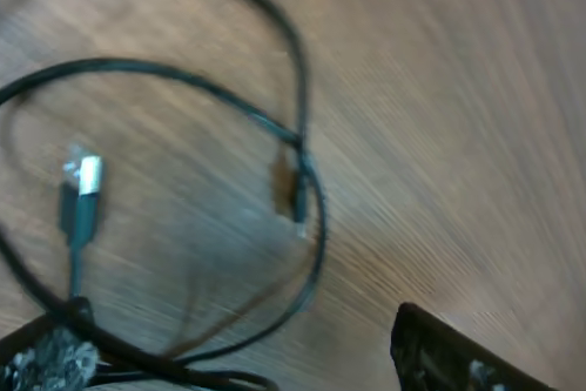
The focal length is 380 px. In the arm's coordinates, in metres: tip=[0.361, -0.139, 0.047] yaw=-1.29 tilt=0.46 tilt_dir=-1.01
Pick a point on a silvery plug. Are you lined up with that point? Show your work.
Silvery plug: at (83, 176)
Where the gripper would land: (177, 226)
Offset right in the picture: about -0.031 m
Offset up in the picture: about 0.023 m
Picture right, in the arm's axes = (cos(yaw), sin(yaw)) = (cos(-1.29), sin(-1.29)) = (0.277, -0.961)
Picture up, in the arm's axes = (-sin(yaw), cos(yaw)) = (0.961, 0.277)
Move = offset right * picture right + offset up * picture up = -0.031 * (0.277, -0.961) + 0.023 * (0.961, 0.277) = (0.014, 0.036) m
Goal = tip + move = (0.361, -0.139) + (0.014, 0.036) = (0.375, -0.103) m
Length of the move = sqrt(0.014^2 + 0.036^2) = 0.039 m
Lined up (within 0.02 m)? 0.039 >= 0.02, so no
